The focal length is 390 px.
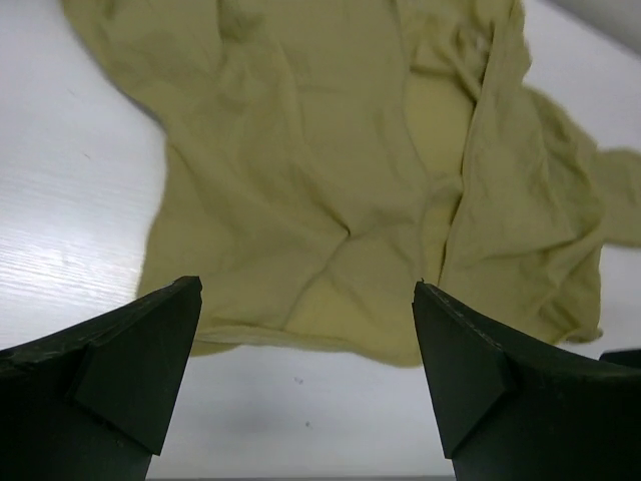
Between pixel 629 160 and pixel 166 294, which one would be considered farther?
pixel 629 160

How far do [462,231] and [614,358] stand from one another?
0.612 ft

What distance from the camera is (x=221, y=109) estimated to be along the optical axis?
1.160 feet

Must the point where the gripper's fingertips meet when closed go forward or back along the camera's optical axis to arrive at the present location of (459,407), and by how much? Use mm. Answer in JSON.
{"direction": "back", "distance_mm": 50}

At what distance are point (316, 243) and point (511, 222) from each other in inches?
9.99

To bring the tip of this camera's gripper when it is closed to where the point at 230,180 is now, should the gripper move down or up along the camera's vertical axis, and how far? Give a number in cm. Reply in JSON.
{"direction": "up", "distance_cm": 7.1}

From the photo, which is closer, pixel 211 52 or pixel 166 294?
pixel 166 294

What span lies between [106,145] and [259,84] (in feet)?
0.488

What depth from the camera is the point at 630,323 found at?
568 mm

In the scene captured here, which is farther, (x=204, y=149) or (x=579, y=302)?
(x=579, y=302)

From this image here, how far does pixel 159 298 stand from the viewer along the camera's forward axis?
11.9 cm

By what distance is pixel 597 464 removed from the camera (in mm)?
55

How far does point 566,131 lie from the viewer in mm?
533

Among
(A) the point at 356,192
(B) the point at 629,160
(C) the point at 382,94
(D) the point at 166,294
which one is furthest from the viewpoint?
(B) the point at 629,160

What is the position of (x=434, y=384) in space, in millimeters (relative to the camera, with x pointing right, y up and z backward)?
(35, -43, -121)

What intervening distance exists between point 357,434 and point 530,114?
0.454 m

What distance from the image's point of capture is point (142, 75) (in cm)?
33.0

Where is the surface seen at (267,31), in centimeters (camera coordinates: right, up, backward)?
(-5.3, 21.2, -39.0)

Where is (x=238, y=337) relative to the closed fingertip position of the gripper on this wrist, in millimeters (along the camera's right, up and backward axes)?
(-62, -61, -179)

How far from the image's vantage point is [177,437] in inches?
12.41

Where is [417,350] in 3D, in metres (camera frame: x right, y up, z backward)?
(0.102, -0.112, -0.416)

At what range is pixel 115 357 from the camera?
0.295 feet

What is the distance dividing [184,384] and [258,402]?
2.60 inches

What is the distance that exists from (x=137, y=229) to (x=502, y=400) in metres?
0.319

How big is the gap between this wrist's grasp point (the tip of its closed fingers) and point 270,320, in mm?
210

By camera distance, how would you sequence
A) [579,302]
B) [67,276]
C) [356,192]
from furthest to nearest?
[579,302]
[356,192]
[67,276]

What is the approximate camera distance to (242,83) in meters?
0.368
